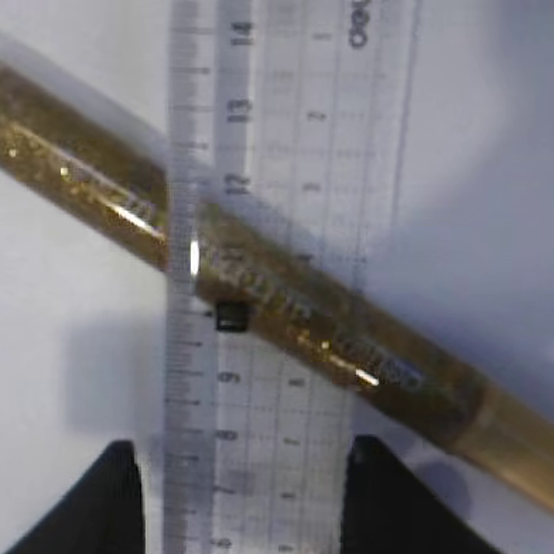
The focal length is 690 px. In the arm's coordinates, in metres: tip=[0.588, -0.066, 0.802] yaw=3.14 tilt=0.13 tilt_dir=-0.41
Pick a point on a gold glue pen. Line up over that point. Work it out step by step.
Gold glue pen: pixel (270, 303)
Spot straight below the gripper: (238, 458)
Error right in the image ≈ 0.005 m
Error up in the image ≈ 0.029 m
Image right, in the arm's axes = (cos(yaw), sin(yaw)) = (cos(3.14), sin(3.14)) = (-1.000, 0.002)
Image up, in the arm's axes = (-sin(yaw), cos(yaw)) = (-0.002, -1.000)
Move = error right × image right + error up × image up = 0.005 × (-1.000, 0.002) + 0.029 × (-0.002, -1.000) = (-0.005, -0.029) m
Goal = tip + move = (0.588, -0.066) + (-0.005, -0.029) = (0.583, -0.095) m
Distance to move = √((-0.005)² + (-0.029)²) = 0.029 m
Lined up to begin with (within 0.02 m)? 0.029 ≥ 0.02, so no
